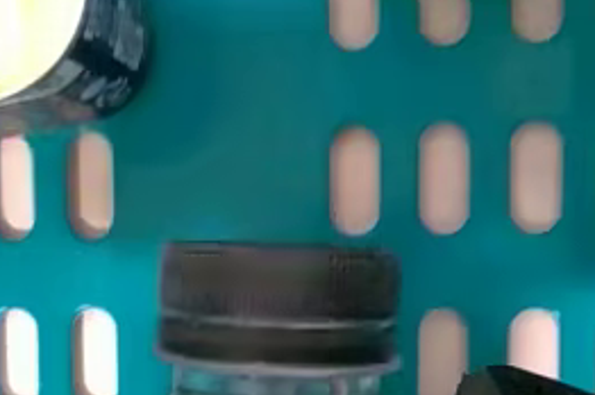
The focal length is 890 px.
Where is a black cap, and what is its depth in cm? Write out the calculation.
Location: (239, 305)
Opposite edges: (159, 302), (395, 309)
Size in the image = √((395 − 159)² + (309 − 302)²) = 236 px
Physical size ≈ 3.8 cm
Depth = focal length × physical size ÷ size in the image = 890 × 3.8 ÷ 236 = 14.3 cm
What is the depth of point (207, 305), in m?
0.137
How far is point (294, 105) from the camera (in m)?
0.181
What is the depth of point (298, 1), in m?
0.179
